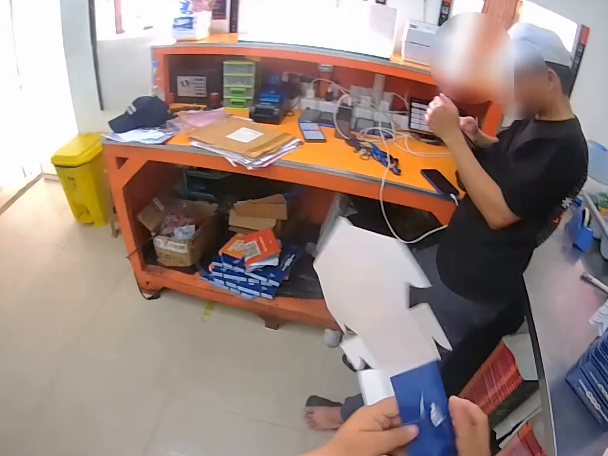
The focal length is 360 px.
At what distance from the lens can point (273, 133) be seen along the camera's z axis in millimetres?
1277

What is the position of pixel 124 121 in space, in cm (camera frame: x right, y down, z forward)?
(-73.3, -45.4, 128.2)

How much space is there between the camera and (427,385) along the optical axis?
0.311m

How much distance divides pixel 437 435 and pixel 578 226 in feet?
3.756

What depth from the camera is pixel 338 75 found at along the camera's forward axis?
1508mm

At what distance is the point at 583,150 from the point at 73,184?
275.3cm

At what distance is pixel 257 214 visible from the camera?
185.7 centimetres

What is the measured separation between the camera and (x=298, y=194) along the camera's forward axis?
1.783 m

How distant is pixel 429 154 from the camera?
4.112 feet

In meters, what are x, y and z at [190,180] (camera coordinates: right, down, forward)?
(-0.645, -0.277, 1.941)

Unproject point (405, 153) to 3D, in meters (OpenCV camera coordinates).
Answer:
(0.369, -0.280, 1.248)

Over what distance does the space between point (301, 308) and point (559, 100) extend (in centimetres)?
138.3

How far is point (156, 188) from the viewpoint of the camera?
1701 mm

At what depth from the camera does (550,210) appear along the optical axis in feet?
2.485

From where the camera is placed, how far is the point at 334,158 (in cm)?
119.2

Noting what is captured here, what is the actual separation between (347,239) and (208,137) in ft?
3.188
